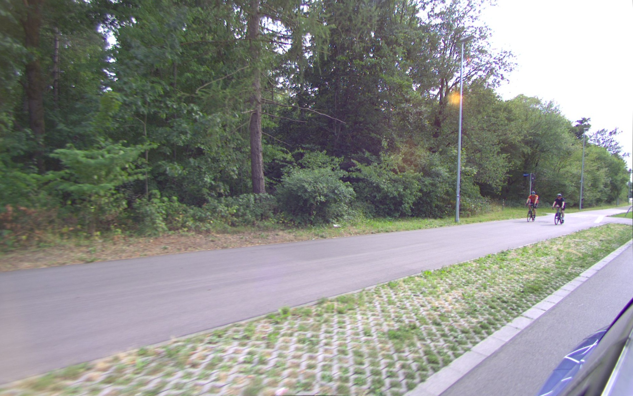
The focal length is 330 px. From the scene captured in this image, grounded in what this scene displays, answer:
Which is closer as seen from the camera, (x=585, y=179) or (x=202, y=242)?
(x=202, y=242)

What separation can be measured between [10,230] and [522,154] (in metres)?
45.1

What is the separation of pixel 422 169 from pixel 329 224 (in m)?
7.83

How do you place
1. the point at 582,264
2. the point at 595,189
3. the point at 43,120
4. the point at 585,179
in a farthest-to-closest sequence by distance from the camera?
the point at 595,189
the point at 585,179
the point at 43,120
the point at 582,264

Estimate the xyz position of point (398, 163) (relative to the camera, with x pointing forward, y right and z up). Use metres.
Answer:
(16.60, 4.35, 1.48)

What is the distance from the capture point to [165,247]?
23.7 feet

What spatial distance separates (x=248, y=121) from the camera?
11880 mm

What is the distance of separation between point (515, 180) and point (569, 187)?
7018mm

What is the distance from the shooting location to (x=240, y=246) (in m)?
7.74

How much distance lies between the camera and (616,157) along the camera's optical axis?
57912mm

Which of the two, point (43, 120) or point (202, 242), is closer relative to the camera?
point (202, 242)

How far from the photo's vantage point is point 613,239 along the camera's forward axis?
459 inches

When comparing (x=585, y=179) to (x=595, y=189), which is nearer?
(x=585, y=179)

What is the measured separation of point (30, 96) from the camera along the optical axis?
12321mm

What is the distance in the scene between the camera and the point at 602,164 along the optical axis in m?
46.8

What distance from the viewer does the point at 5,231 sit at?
588 cm

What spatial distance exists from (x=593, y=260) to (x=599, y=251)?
5.46 ft

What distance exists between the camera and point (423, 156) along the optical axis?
1768cm

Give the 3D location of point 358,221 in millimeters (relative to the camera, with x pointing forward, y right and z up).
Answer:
(12327, 1728, -1008)

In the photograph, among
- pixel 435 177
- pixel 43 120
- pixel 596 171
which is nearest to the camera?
pixel 43 120

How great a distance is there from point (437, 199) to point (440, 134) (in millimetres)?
9254

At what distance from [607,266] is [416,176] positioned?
9.19 meters

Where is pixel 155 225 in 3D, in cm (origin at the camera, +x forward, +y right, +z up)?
(821, -393, -75)
